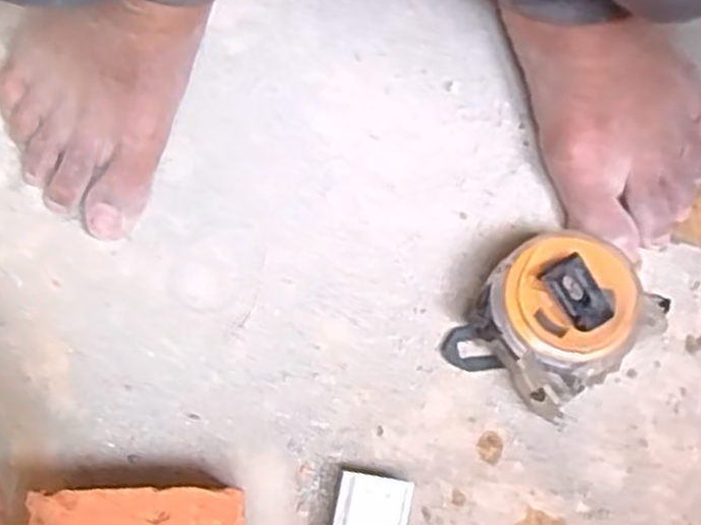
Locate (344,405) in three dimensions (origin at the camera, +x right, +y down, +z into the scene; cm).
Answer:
(-0.4, 7.3, 41.4)

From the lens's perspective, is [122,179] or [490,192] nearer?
[122,179]

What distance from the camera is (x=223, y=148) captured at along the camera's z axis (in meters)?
0.449

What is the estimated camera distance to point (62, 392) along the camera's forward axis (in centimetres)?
39.4

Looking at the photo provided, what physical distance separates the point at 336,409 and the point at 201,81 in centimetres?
19.4

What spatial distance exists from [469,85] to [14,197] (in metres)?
0.256

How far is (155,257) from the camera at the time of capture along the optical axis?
424mm

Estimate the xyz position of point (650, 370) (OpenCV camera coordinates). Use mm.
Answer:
(152, 57, 437)

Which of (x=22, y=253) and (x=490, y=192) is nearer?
(x=22, y=253)

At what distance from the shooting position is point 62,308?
407mm

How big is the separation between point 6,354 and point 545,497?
0.280m

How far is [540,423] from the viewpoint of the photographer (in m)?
0.422

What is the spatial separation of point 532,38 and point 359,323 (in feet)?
0.569

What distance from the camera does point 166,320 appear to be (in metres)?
0.415

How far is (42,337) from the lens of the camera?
0.401m

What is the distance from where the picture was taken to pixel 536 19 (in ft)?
1.457

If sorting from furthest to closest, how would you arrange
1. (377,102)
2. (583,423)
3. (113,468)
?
(377,102) > (583,423) > (113,468)

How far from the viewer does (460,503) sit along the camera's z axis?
0.406 metres

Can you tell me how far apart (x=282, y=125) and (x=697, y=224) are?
8.98 inches

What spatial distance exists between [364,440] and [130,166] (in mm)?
183

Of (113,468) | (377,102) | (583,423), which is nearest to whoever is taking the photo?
(113,468)

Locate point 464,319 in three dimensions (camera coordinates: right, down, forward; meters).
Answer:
(0.058, 0.031, 0.436)

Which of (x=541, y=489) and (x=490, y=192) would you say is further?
(x=490, y=192)
